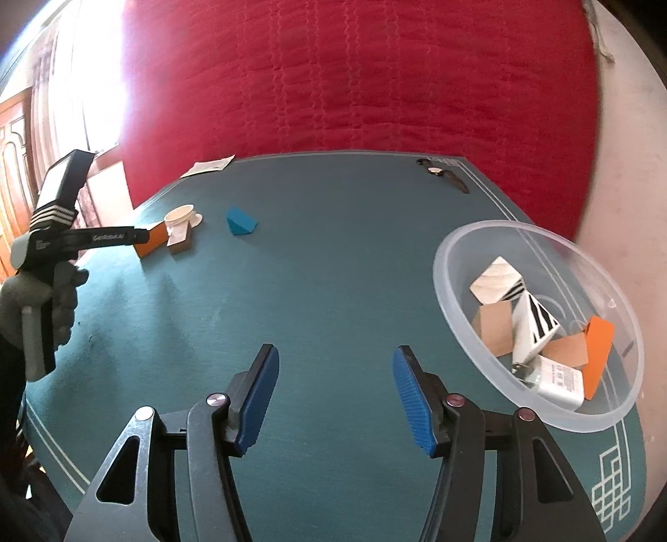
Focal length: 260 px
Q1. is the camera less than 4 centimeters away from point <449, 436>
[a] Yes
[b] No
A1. b

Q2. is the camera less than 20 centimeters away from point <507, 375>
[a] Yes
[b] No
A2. a

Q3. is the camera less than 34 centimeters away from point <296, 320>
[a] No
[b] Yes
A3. b

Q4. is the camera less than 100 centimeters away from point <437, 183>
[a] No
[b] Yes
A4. b

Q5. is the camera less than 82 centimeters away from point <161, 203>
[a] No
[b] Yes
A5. b

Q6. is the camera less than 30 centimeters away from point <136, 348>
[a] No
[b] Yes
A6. b

